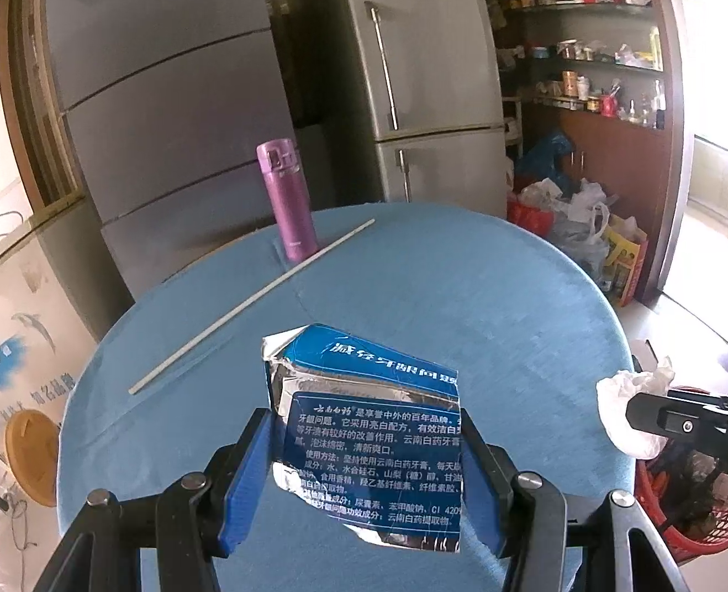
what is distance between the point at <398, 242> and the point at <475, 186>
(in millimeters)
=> My estimate is 661 millimetres.
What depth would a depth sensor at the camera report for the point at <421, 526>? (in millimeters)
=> Looks like 83 millimetres.
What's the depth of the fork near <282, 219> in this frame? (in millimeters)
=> I can't find the fork in this picture.
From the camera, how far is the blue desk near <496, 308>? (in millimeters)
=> The blue desk near <496, 308> sits about 420 millimetres away.
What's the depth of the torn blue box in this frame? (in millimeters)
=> That's 105 millimetres.
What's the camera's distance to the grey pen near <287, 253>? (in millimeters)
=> This image doesn't seem to have a grey pen in it.
